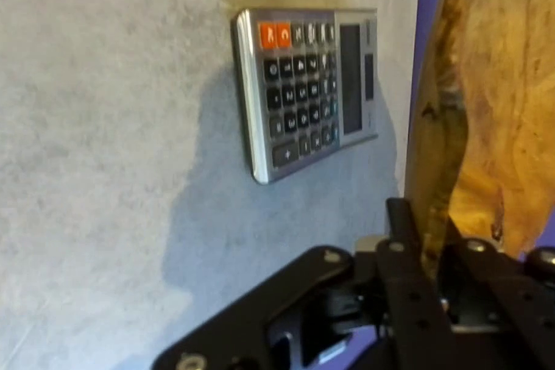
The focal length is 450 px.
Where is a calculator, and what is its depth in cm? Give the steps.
Location: (306, 49)
Opposite edges: (304, 9), (306, 165)
Span in pixels = √((306 - 304)² + (165 - 9)²) = 156 px
Actual span ≈ 10.0 cm
Distance from the camera = focal length × actual span / span in pixels = 450 × 10.0 / 156 = 28.8 cm
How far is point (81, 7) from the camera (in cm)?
16.6
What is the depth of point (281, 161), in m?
0.278
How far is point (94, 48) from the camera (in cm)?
17.3
